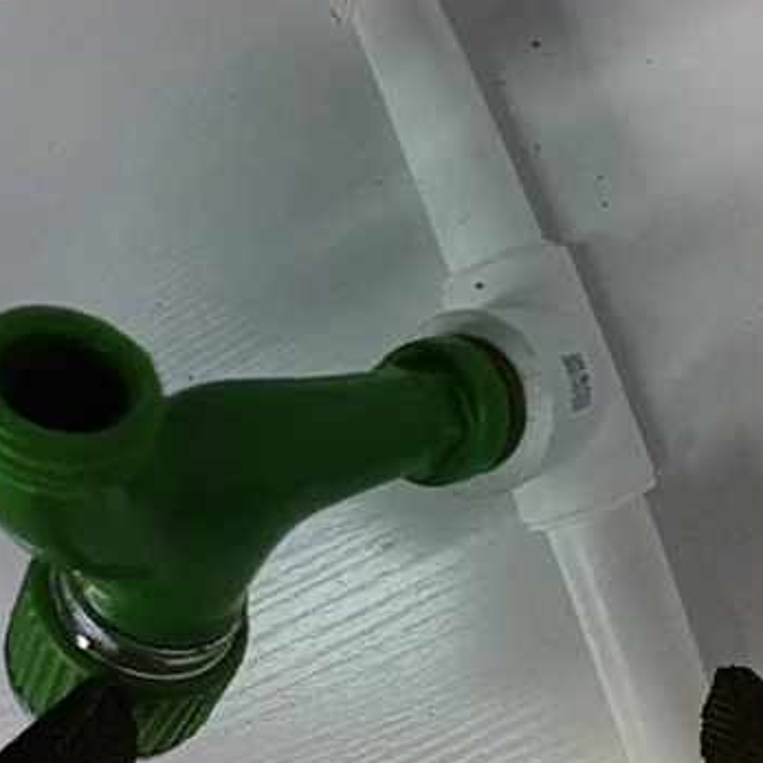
Q: To center the green faucet at (150, 500) on the gripper's axis, what sideways and vertical motion is required in centimeters? Digits only. Positive means right and up.
A: -3.3, +3.5
